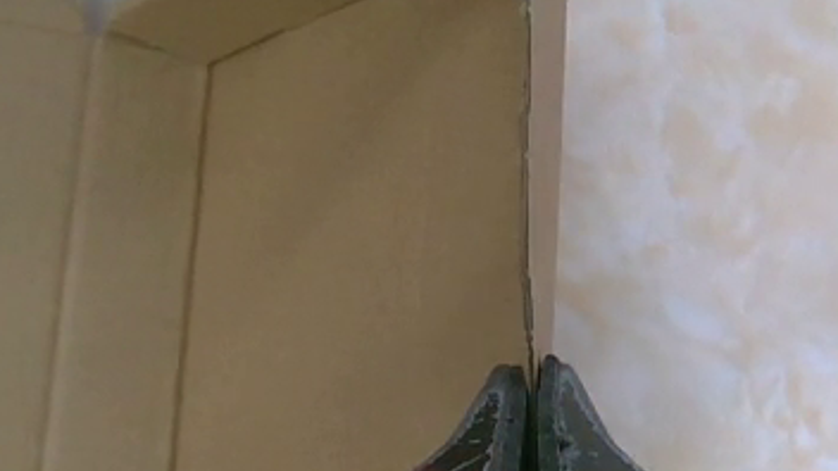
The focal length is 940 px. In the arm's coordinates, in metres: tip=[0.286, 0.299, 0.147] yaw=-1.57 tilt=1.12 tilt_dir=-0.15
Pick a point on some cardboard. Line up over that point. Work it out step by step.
Cardboard: at (160, 279)
Going straight down, the gripper lands at: (402, 426)
Gap right in the picture ≈ -0.067 m
Gap up in the picture ≈ 0.034 m
Picture right, in the arm's axes = (cos(yaw), sin(yaw)) = (cos(-1.57), sin(-1.57)) = (0.001, -1.000)
Picture up, in the arm's axes = (-sin(yaw), cos(yaw)) = (1.000, 0.001)
Move = gap right * picture right + gap up * picture up = -0.067 * (0.001, -1.000) + 0.034 * (1.000, 0.001) = (0.034, 0.067) m
Goal = tip + move = (0.286, 0.299) + (0.034, 0.067) = (0.320, 0.366) m
Distance to move = sqrt(0.034^2 + 0.067^2) = 0.075 m
Lined up already (within 0.02 m)? 0.075 >= 0.02, so no
